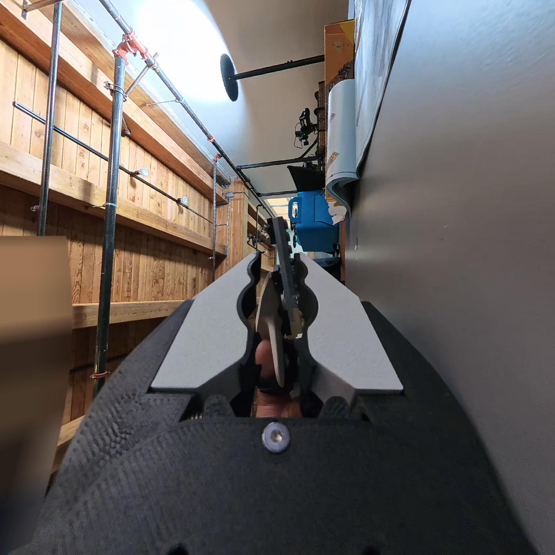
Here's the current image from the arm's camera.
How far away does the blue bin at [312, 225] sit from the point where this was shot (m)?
Approx. 1.480 meters
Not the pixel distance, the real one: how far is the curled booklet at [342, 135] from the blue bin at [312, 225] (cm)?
Approx. 120.4 centimeters
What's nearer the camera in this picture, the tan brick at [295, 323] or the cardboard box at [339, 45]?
The tan brick
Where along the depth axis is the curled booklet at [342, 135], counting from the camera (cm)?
Approx. 29.4 centimeters
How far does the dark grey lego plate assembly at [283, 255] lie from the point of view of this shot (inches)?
Approx. 5.4 inches
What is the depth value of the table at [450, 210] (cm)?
Approx. 7.1 centimeters
